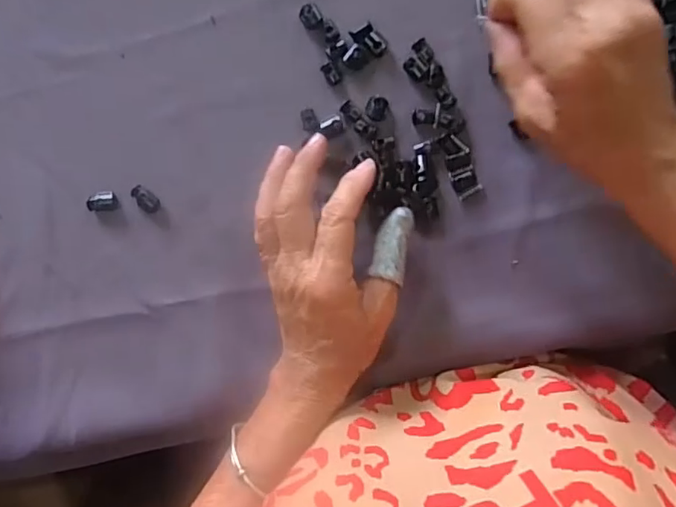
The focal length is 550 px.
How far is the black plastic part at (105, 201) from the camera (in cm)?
38.6
